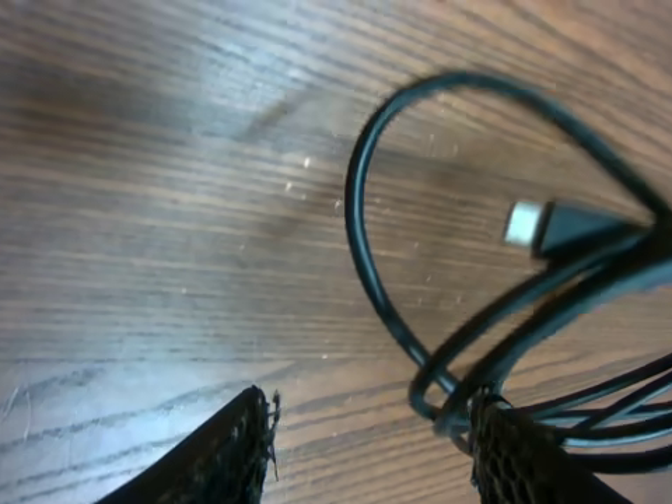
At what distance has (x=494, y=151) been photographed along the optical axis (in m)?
0.195

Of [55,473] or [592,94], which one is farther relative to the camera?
[592,94]

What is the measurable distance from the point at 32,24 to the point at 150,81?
30 mm

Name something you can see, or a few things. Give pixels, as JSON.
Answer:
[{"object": "silver-tipped plug", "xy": [531, 221]}]

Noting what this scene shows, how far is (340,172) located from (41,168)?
9.3cm

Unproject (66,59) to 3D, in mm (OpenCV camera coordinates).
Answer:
(-75, -54, 133)

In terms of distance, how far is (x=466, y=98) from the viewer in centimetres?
18.2

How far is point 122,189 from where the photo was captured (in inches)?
5.80

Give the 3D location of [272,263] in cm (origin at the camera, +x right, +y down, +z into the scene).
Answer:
(-2.3, 0.4, 17.2)

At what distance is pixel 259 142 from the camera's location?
0.519 ft

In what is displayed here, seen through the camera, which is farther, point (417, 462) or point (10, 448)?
point (417, 462)

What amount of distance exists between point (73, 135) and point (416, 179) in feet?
0.388

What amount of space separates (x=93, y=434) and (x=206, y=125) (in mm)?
114

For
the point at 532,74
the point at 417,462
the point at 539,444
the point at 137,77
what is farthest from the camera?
the point at 417,462

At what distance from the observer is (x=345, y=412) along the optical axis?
204 mm

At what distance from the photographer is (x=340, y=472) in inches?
8.38

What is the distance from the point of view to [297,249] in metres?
0.174

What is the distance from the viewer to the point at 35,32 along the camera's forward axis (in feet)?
0.424
